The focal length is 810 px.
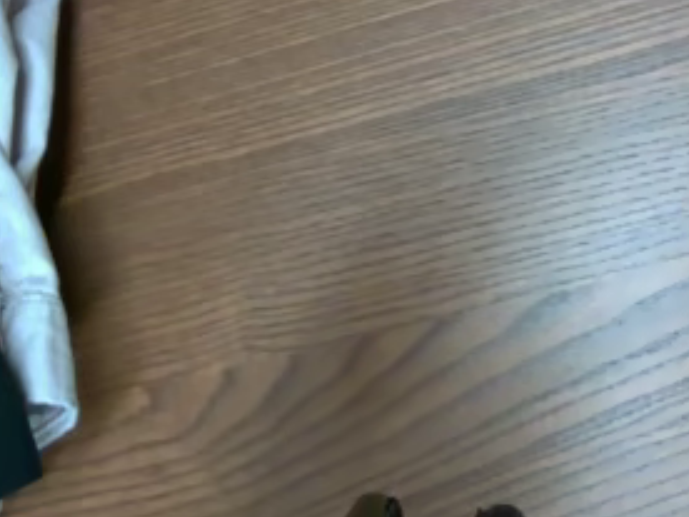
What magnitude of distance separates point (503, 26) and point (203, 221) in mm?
157

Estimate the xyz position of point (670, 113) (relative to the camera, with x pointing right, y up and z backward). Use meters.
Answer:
(0.138, 0.061, -0.328)

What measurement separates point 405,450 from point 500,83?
16.2 cm

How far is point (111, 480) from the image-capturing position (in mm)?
369

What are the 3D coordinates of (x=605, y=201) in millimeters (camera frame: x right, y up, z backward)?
(110, 24, -332)

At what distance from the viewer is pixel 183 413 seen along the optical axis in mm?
365

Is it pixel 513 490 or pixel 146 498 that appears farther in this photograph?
pixel 146 498

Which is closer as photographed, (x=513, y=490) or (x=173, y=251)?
(x=513, y=490)

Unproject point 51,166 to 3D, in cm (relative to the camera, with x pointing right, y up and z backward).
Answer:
(-13.1, 4.2, -38.4)

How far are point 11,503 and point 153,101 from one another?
0.620 feet

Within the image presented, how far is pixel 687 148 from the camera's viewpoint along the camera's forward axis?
32.6 centimetres

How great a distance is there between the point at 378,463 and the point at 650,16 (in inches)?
8.79

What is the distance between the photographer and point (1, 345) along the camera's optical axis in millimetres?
285

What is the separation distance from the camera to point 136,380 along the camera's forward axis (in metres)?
0.370

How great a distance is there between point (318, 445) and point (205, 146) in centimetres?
14.0

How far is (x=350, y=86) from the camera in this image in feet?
1.175

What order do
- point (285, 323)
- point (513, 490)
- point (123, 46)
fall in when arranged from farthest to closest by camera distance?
point (123, 46), point (285, 323), point (513, 490)

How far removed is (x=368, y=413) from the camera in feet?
1.141

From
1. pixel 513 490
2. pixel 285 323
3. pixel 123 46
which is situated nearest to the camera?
pixel 513 490

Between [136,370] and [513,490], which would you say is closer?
[513,490]

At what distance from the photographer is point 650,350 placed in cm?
32.5

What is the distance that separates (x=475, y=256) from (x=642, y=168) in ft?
0.262

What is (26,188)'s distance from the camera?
1.044ft
